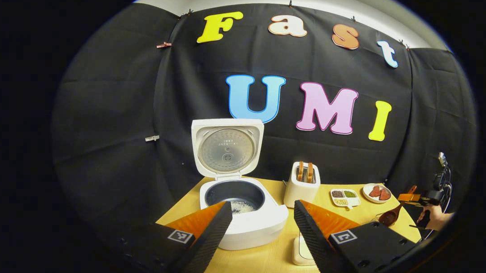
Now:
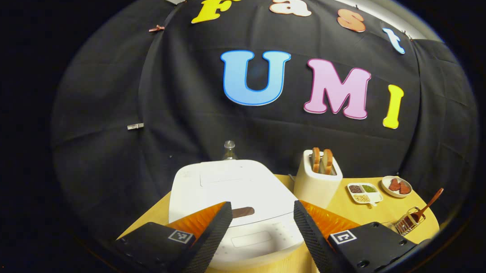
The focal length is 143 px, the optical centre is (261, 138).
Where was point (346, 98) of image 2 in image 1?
[333, 116]
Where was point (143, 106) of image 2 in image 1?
[158, 121]
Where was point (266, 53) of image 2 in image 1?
[265, 78]
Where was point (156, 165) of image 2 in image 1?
[169, 171]
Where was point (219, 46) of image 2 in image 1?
[224, 70]
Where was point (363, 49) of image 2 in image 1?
[354, 67]
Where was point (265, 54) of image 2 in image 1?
[263, 79]
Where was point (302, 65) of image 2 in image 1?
[296, 88]
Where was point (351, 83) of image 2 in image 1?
[338, 103]
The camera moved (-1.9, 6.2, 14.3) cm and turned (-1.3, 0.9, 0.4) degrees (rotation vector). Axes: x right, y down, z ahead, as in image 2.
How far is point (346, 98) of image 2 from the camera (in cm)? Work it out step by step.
Same point in image 1: (333, 116)
Lens distortion: too large to triangulate
Estimated depth: about 57.3 cm
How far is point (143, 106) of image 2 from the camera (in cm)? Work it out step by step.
Same point in image 1: (158, 121)
Lens distortion: too large to triangulate
Estimated depth: about 60.6 cm
